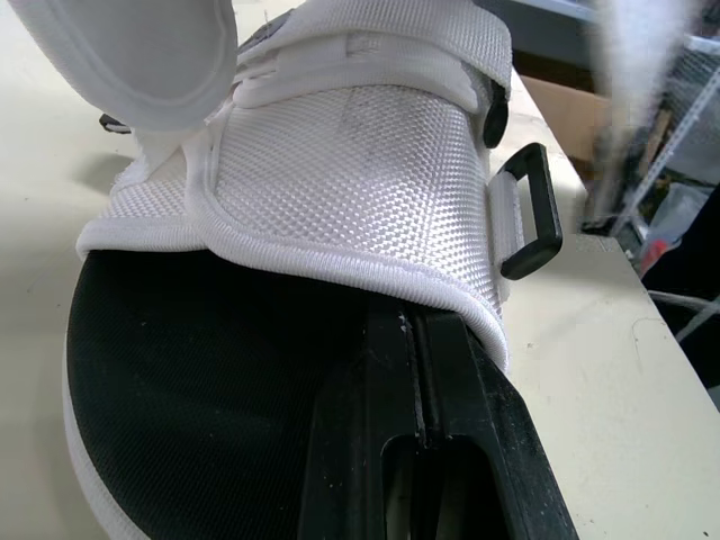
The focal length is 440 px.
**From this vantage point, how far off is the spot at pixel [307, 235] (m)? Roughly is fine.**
0.08 meters

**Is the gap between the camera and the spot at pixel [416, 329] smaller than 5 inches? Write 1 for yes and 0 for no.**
1

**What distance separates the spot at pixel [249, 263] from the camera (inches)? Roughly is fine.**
3 inches

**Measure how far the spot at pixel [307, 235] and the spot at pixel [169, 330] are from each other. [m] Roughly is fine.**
0.04 meters

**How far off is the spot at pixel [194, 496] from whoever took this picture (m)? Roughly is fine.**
0.07 meters

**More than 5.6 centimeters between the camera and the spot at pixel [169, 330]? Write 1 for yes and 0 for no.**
1

